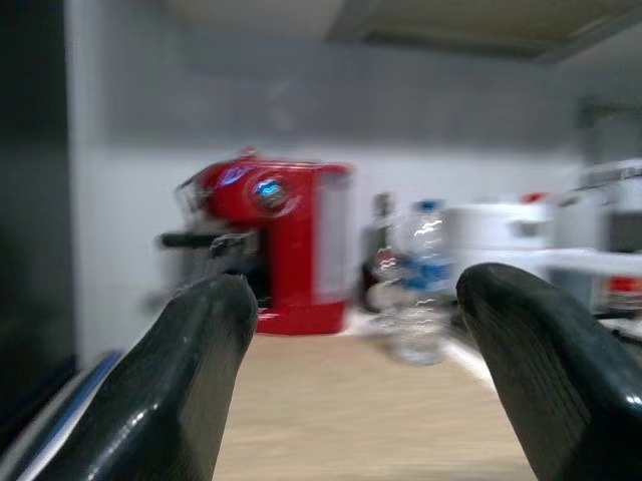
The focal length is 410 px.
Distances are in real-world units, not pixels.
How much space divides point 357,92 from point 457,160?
27.1 cm

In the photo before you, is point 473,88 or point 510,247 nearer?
point 510,247

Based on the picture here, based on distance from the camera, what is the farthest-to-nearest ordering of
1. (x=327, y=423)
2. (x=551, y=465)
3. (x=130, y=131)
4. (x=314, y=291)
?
(x=130, y=131), (x=314, y=291), (x=327, y=423), (x=551, y=465)

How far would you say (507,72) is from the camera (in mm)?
927

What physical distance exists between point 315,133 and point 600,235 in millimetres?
629

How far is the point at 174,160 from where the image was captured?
0.83 metres

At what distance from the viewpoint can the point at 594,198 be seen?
834 mm

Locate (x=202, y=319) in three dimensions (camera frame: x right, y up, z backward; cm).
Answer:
(-2.1, -1.4, -7.2)

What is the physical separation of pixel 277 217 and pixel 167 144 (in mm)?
354

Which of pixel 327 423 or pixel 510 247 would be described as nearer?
pixel 327 423

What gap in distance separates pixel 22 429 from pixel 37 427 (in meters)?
0.03

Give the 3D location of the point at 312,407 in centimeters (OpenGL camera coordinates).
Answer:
(-1.1, -15.9, -38.5)

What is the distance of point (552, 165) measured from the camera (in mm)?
978

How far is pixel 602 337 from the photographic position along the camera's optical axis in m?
0.06

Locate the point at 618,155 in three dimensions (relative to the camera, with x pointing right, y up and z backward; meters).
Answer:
(0.748, 0.213, -1.024)

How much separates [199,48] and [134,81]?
145 millimetres

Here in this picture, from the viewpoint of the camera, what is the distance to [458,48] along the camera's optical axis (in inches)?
34.76

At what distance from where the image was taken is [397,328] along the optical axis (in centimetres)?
52.5

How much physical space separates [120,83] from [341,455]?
811 mm

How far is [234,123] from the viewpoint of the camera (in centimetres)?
83.8

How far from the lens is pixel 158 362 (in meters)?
0.06

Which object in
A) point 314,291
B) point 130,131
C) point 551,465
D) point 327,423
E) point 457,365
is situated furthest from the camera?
point 130,131

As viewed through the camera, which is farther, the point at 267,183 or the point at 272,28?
the point at 272,28
